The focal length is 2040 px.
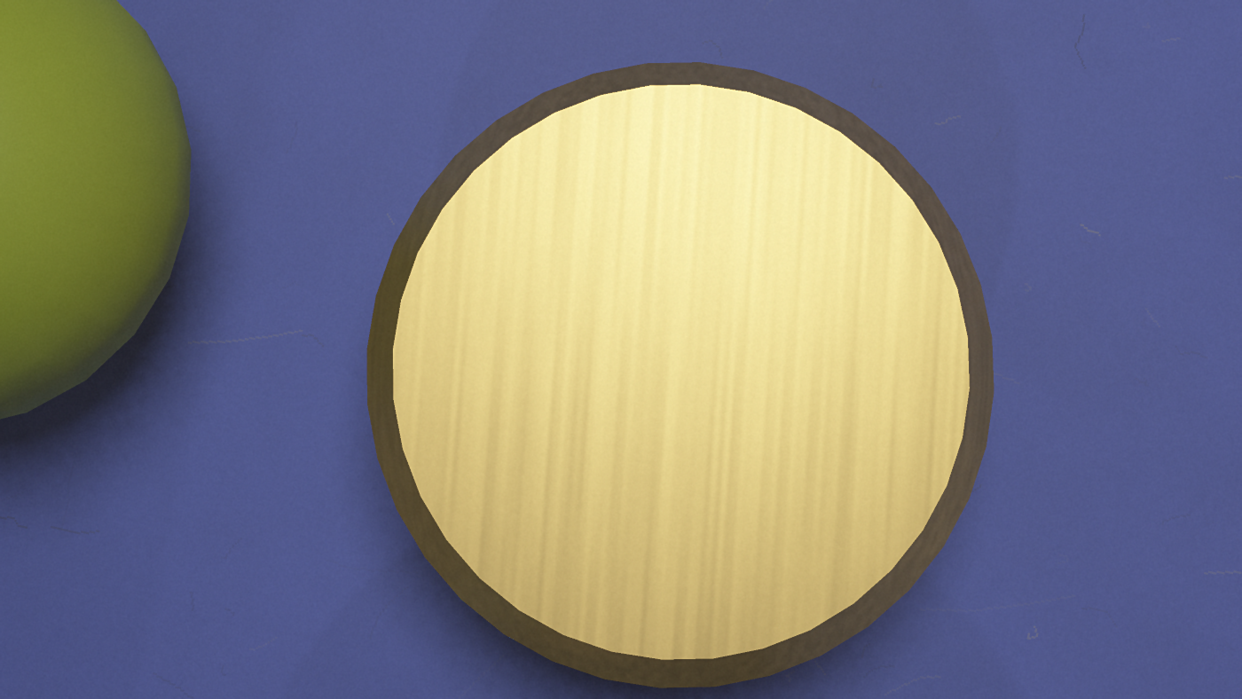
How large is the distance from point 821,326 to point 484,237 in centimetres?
4.7

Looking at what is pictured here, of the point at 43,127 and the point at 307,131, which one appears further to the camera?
the point at 307,131

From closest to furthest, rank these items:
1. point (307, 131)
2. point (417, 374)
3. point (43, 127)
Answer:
point (43, 127), point (417, 374), point (307, 131)

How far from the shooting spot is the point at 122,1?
31.2 cm

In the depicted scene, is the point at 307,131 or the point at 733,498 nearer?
the point at 733,498

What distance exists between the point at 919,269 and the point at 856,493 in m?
0.031

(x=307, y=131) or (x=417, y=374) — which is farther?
(x=307, y=131)

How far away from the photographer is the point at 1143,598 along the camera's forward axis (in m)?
0.305

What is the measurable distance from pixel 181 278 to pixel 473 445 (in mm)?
64

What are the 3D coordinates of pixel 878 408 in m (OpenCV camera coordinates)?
(0.034, 0.008, 0.272)

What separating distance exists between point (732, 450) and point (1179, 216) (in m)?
0.086

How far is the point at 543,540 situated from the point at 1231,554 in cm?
10.7

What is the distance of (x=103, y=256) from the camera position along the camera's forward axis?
0.261 m

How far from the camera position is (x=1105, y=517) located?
0.306 meters

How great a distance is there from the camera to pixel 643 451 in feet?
0.891

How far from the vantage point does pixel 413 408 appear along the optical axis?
272 millimetres

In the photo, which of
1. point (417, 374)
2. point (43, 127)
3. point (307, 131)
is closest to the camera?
point (43, 127)

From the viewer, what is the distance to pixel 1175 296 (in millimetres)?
308

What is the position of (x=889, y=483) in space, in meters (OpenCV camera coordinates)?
(0.036, 0.018, 0.271)

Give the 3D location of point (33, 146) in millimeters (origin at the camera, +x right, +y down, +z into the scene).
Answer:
(-72, -25, 251)

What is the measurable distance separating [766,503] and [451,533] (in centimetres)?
4.2

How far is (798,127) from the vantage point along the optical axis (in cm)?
27.5

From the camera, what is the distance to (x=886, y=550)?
270 millimetres
